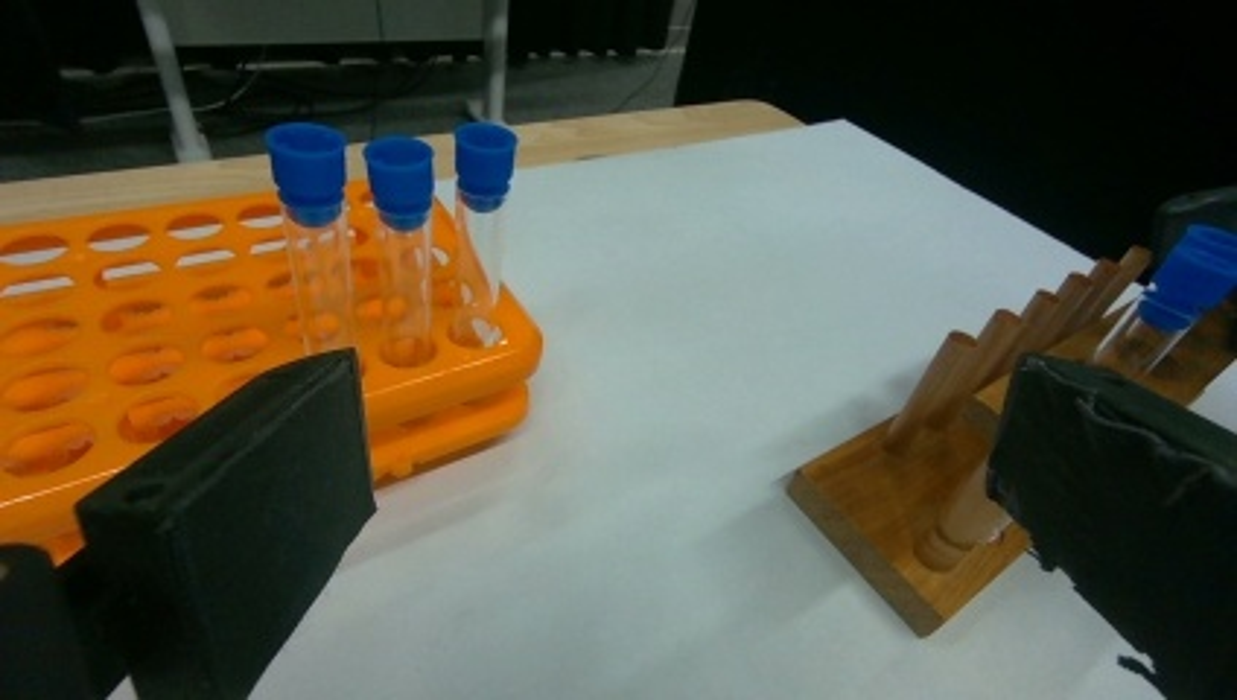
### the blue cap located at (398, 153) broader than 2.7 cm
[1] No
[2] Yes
1

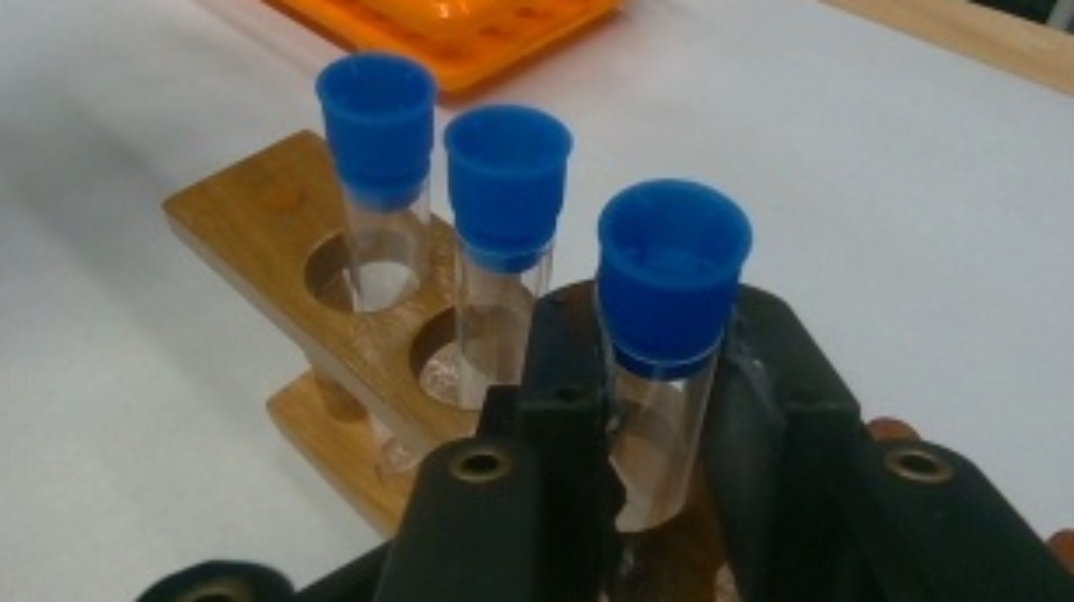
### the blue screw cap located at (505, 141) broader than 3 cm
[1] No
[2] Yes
1

